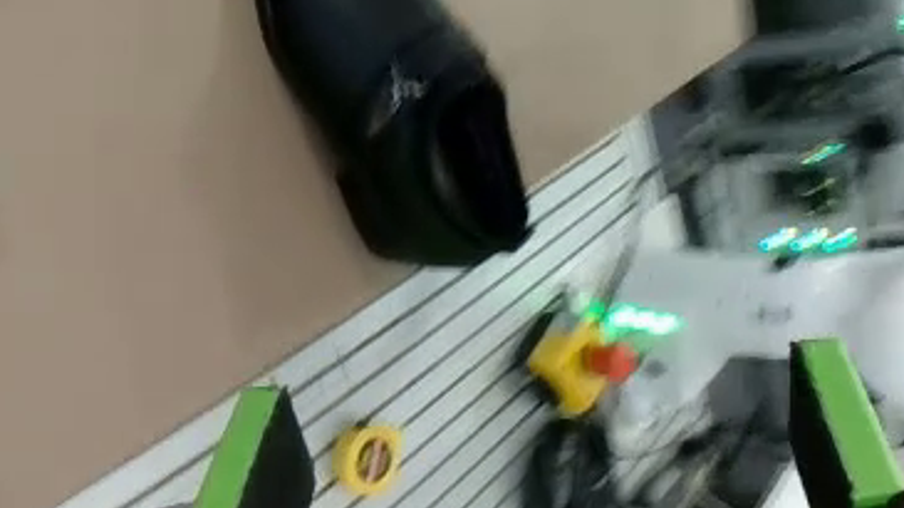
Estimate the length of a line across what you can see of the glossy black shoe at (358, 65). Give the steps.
Actual span ≈ 9.8 cm
Edge pixels: (298, 96), (451, 20)
Span in pixels = √((451 − 298)² + (96 − 20)²) = 171 px
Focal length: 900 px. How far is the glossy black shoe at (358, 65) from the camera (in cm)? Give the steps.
Distance from the camera = focal length × actual span ÷ span in pixels = 900 × 9.8 ÷ 171 = 51.6 cm
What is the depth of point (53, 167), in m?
0.386
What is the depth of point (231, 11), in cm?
47.7
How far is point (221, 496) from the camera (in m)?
0.113
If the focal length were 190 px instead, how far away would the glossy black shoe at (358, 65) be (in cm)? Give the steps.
Distance from the camera = focal length × actual span ÷ span in pixels = 190 × 9.8 ÷ 171 = 10.9 cm
